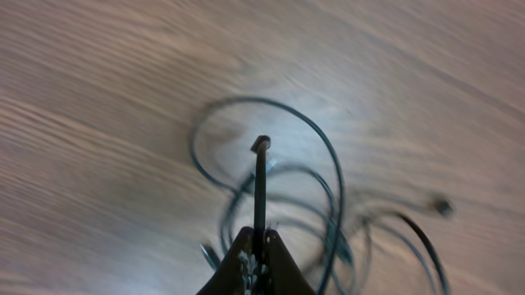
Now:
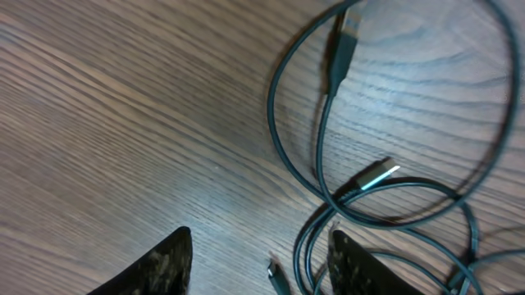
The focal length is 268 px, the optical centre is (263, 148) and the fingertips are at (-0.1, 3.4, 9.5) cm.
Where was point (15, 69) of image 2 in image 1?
out of view
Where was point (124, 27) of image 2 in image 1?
[85, 87]
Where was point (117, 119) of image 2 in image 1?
[77, 150]
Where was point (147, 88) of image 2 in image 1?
[103, 126]
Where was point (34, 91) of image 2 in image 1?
[4, 136]
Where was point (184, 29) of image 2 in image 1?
[129, 86]
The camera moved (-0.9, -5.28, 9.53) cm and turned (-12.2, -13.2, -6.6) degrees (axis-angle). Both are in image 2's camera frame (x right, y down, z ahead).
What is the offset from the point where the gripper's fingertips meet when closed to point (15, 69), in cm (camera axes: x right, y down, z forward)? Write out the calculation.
Same point in image 1: out of view, so can't triangulate
Estimated depth: about 19.2 cm
Right of the camera: about -18.0 cm
Down from the camera: about -5.7 cm
From the fingertips = (right, down, depth) - fingertips = (-18.0, -5.7, 19.2) - (-0.1, 3.4, 9.5) = (-17.9, -9.1, 9.7) cm
Between the fingers? no
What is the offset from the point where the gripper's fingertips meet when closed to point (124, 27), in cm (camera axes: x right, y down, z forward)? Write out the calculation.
Same point in image 1: (85, 87)
Lens distortion: small
Without the rotation = (85, 87) rotated by (12.2, 13.2, 6.6) degrees = (164, 17)
Parallax in x = 164 - 124 = 40 px
Pixels from centre = 164 - 263 = -99 px
Depth = (focal length * move right - pixels from centre * move ahead) / parallax = (268 * (-0.9) - (-99) * 9.53) / 40 = (-241.2 - (-943.47)) / 40 = 702.27 / 40 = 17.6 cm
Right of the camera: about -9.3 cm
Down from the camera: about -8.0 cm
From the fingertips = (right, down, depth) - fingertips = (-9.3, -8.0, 17.6) - (-0.1, 3.4, 9.5) = (-9.2, -11.4, 8.1) cm
Between the fingers? no
